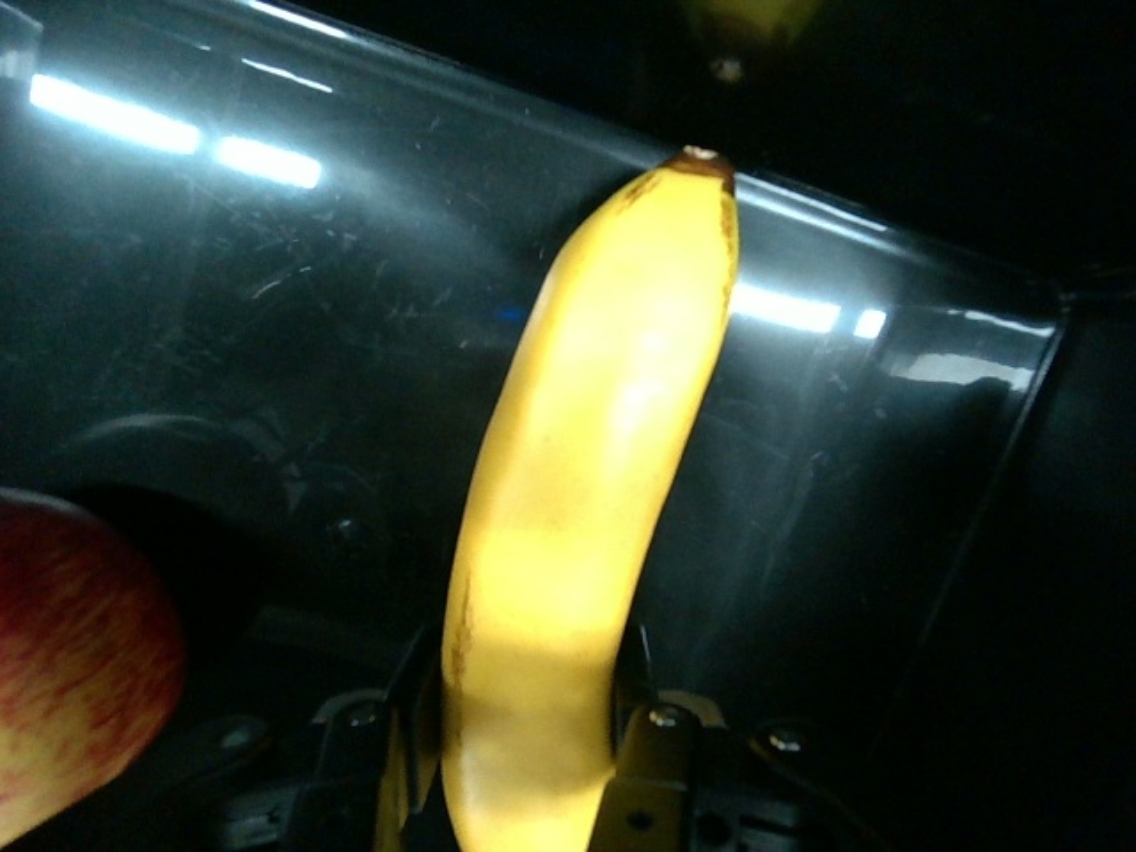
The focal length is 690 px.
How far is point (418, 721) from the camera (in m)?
0.126
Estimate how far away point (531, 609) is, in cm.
12.3
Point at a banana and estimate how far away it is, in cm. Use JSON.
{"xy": [622, 341], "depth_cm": 11.6}
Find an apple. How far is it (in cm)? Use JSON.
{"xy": [93, 648], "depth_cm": 11.9}
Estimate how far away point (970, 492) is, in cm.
17.0
